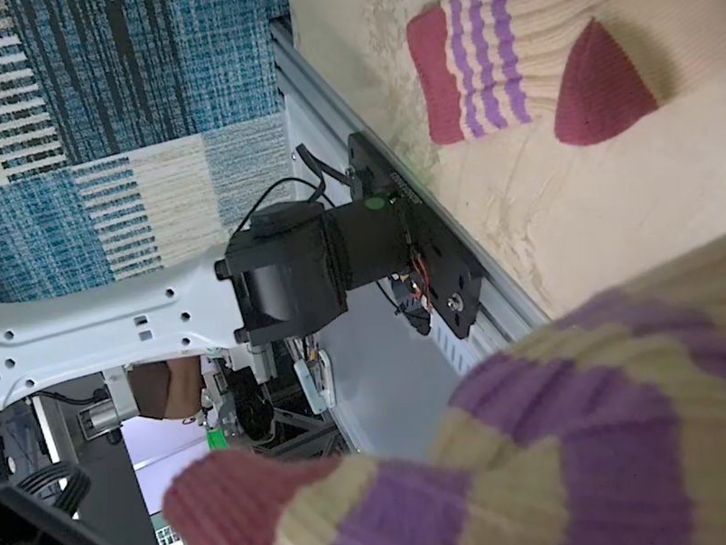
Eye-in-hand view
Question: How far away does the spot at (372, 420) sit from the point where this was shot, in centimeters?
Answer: 79.5cm

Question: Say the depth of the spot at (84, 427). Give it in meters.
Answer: 0.913m

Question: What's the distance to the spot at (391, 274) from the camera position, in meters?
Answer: 0.499m

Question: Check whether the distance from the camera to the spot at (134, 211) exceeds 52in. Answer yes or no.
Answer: no

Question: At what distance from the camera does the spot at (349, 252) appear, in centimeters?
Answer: 46.9cm

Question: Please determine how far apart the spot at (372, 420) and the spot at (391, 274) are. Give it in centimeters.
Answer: 34.7cm

